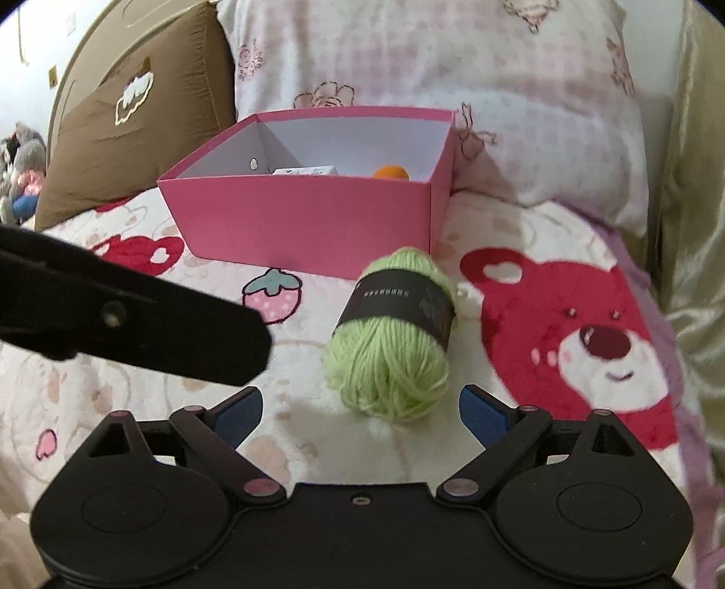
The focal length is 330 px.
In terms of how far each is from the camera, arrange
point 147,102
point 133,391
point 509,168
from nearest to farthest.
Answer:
point 133,391, point 509,168, point 147,102

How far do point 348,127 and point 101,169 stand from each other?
537mm

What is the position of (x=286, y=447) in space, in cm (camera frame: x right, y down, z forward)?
(-4.7, 8.4, 19.9)

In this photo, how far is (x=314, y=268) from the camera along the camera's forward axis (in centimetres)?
31.8

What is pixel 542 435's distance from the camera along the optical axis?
0.07m

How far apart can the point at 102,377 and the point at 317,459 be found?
229mm

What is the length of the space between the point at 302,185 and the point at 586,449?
9.69 inches

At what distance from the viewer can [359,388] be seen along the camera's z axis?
186 mm

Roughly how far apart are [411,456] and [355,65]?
47.1 cm

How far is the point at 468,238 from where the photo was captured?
1.099 ft

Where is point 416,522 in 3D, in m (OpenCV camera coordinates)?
(0.010, 0.035, 0.049)

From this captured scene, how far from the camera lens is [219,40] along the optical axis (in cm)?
41.8

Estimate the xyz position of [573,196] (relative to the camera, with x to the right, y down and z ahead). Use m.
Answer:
(0.258, -0.143, 0.331)

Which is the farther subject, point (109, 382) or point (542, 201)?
point (542, 201)

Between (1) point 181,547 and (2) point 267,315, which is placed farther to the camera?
(2) point 267,315

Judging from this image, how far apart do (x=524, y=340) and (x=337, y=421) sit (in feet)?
0.50

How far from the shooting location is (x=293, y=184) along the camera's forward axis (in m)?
0.25

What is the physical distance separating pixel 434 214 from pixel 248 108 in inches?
15.94

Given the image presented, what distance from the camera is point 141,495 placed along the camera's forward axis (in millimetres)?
47

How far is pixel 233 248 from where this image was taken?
335mm

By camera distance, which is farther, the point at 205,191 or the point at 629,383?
the point at 205,191

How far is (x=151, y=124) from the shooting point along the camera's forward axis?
461mm

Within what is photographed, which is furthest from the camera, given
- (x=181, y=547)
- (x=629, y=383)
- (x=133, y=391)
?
(x=133, y=391)
